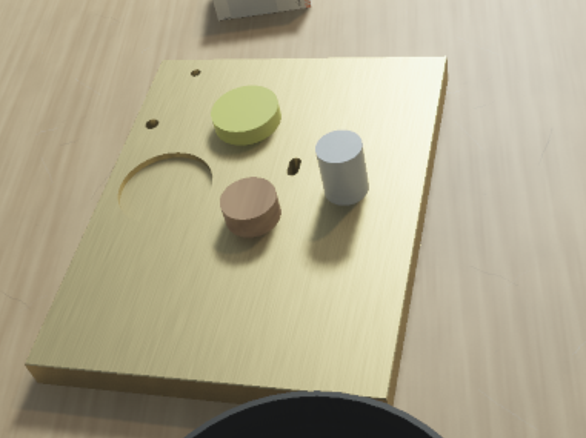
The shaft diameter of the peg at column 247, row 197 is 0.027 metres.
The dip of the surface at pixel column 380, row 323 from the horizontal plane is 0°.
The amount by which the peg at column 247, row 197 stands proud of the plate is 0.013 metres.
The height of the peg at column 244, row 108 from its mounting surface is 0.009 metres.
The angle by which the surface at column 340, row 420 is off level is 87°.
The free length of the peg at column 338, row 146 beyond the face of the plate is 0.028 metres.
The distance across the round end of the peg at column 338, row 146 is 0.022 metres.
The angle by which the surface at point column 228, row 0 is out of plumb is 0°.
